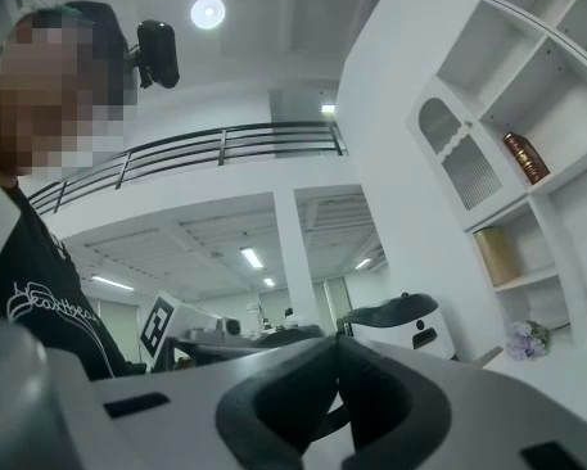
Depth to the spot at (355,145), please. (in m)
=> It's 2.13m away.
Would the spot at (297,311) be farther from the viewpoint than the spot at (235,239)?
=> No.
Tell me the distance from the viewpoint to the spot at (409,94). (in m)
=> Depth: 1.05m.
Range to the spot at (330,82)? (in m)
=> It's about 3.07m away.
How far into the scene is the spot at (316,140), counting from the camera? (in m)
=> 2.57m.
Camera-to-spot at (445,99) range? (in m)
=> Roughly 0.54m.
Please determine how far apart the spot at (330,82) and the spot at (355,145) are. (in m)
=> It comes to 2.01m.
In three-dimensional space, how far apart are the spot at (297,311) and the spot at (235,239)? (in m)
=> ~2.11m
